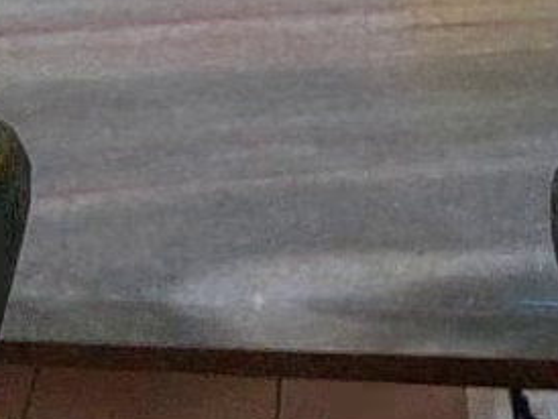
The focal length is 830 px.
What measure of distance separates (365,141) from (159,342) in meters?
0.055

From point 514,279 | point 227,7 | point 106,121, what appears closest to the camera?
point 514,279

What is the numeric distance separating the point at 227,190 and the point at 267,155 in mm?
12

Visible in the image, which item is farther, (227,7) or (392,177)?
(227,7)

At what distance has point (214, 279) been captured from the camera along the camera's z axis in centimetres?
14.2

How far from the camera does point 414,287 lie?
14.1 cm

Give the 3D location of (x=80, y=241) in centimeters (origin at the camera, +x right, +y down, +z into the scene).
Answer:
(-3.5, 0.5, 14.6)

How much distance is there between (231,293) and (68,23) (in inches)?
3.43

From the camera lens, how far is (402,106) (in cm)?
16.9

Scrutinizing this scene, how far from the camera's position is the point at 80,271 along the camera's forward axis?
143 millimetres

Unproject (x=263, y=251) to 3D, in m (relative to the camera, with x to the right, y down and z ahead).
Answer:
(-0.003, 0.007, 0.144)

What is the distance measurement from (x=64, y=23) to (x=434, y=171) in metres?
0.095

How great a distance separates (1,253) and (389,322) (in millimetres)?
72

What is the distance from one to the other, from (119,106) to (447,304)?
7.8cm

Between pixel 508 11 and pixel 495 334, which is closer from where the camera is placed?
pixel 495 334

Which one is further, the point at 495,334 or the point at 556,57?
the point at 556,57

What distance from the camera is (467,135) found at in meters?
0.162

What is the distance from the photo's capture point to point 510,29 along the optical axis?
186mm

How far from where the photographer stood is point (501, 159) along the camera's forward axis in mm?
158

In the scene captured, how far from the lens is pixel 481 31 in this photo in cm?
18.6

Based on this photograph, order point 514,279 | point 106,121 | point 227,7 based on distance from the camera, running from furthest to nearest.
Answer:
point 227,7
point 106,121
point 514,279

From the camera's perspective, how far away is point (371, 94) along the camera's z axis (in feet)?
0.563

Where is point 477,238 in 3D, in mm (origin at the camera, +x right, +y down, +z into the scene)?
(34, 5, 145)
